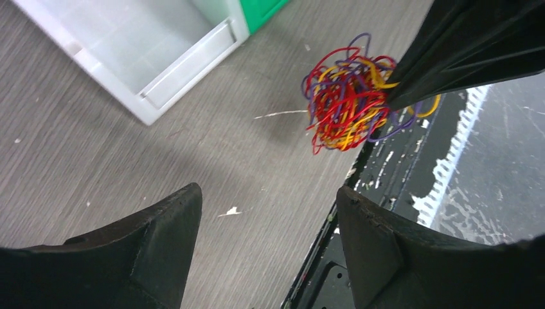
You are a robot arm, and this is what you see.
- pixel column 322, row 244 depth: 12.4 in
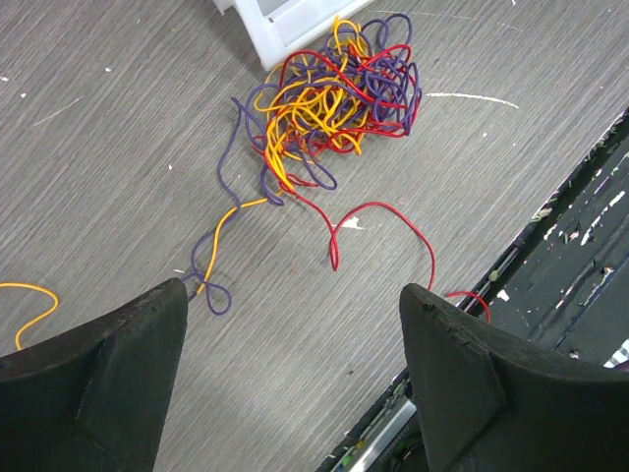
- pixel column 241, row 352 depth: 11.6 in
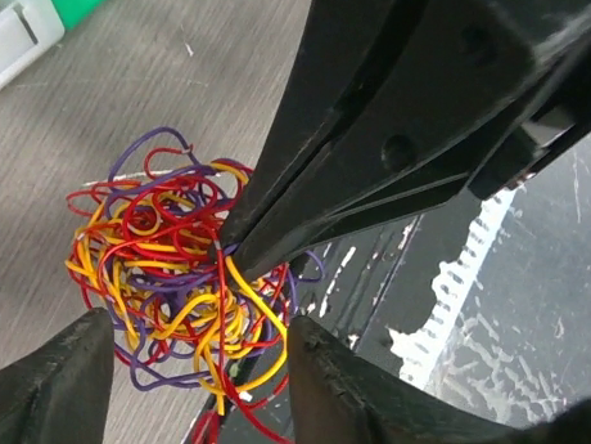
- pixel column 522, row 340 depth: 17.4 in
